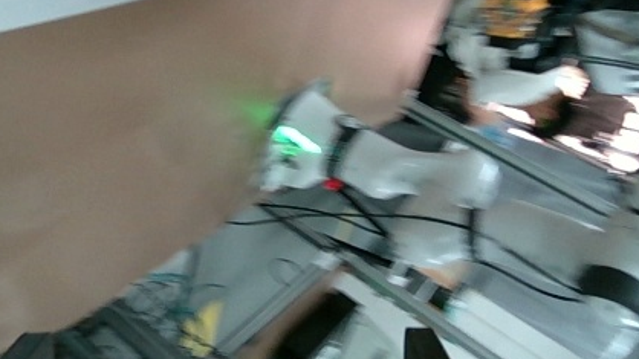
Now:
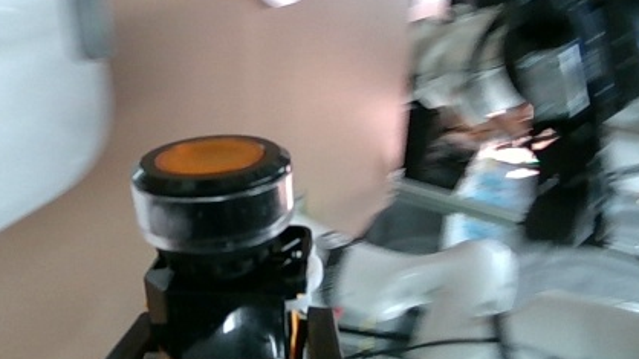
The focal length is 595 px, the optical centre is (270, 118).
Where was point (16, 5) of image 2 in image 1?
out of view
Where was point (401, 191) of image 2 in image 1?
[411, 110]
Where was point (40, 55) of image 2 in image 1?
out of view
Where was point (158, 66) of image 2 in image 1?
out of view
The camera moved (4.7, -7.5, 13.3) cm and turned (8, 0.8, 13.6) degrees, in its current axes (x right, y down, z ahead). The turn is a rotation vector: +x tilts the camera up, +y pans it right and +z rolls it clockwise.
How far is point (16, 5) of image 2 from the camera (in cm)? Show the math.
Match in image 1: out of view, so can't triangulate
Depth: about 35.3 cm
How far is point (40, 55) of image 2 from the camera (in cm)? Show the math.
Match in image 1: out of view, so can't triangulate
Depth: about 37.8 cm
